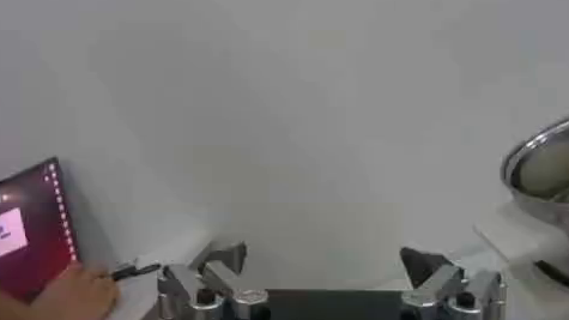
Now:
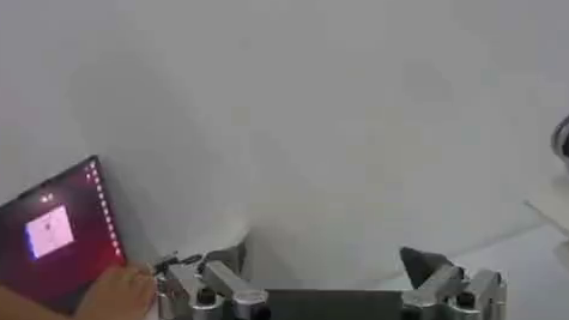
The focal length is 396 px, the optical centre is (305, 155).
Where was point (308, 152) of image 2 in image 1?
[274, 165]
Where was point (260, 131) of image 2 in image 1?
[227, 141]
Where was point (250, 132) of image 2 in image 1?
[218, 141]
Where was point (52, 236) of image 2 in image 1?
[4, 239]
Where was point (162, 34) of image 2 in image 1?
[132, 38]
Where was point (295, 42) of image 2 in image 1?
[266, 55]
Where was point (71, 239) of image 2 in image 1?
[24, 242]
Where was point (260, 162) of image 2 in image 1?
[226, 172]
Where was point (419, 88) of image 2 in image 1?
[385, 107]
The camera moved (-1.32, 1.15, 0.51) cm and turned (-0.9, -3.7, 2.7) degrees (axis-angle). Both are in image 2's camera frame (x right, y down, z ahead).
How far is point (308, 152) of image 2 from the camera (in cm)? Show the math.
Match in image 1: (274, 165)
Lens distortion: small
Without the rotation = (274, 165) rotated by (0.9, 3.7, -2.7) degrees = (300, 160)
Disparity in x = 300 − 308 = -8 px, too small to triangulate
Depth by eye ≈ 69.4 cm
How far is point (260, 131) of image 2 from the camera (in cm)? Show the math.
Match in image 1: (227, 141)
Lens distortion: small
Without the rotation = (227, 141) rotated by (0.9, 3.7, -2.7) degrees = (253, 138)
Disparity in x = 253 − 260 = -7 px, too small to triangulate
Depth by eye ≈ 70.2 cm
